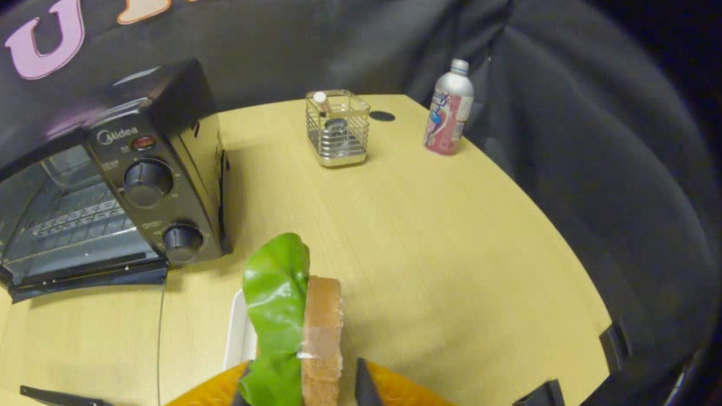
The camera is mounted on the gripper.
<question>the white plate at (238,332) further from lens than the wooden table at (445,261)</question>
<answer>Nope</answer>
<question>Find the depth of the pink bottle at (448,109). A rough figure will do.</question>
<answer>It's roughly 41 centimetres from the lens.</answer>
<question>distance camera the spot at pixel (503,345)
A rough figure will do.</question>
<answer>Looks like 22 centimetres.</answer>
<question>The spot at pixel (161,111) is how far from the camera? A rough figure will do.</question>
<answer>Looks like 15 centimetres.</answer>
